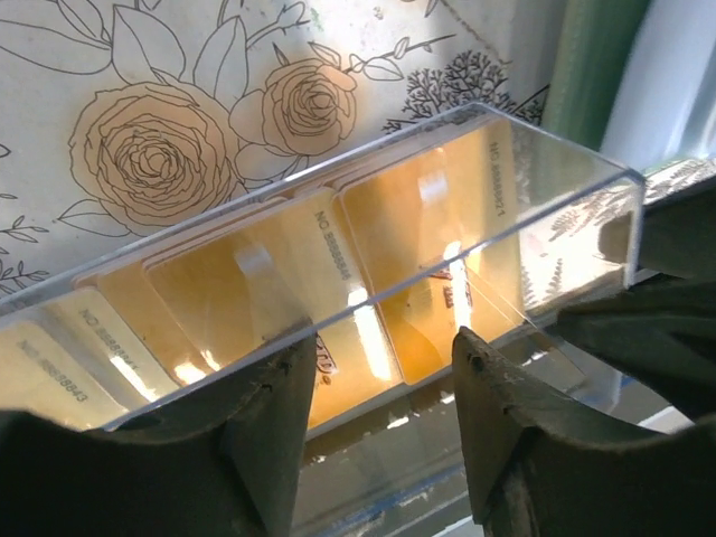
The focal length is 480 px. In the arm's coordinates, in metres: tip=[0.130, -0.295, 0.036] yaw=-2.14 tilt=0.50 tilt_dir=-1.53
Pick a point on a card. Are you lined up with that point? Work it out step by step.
Card: at (11, 369)
Spot straight below the gripper: (369, 315)
Offset right in the image ≈ -0.096 m
Offset up in the image ≈ 0.011 m, ignoring height (the point only appears below the landing spot because of the viewpoint)
Image right, in the arm's axes = (cos(yaw), sin(yaw)) = (cos(-2.14), sin(-2.14)) = (-0.539, -0.842)
Image up, in the arm's axes = (-sin(yaw), cos(yaw)) = (0.842, -0.539)
Move = offset right · image right + offset up · image up = -0.096 · (-0.539, -0.842) + 0.011 · (0.842, -0.539) = (0.061, 0.075) m
New position = tip + move = (0.130, -0.295) + (0.061, 0.075) = (0.191, -0.220) m
Length of the move = √(0.061² + 0.075²) = 0.097 m
Lined up (within 0.02 m)? 0.097 ≥ 0.02, so no
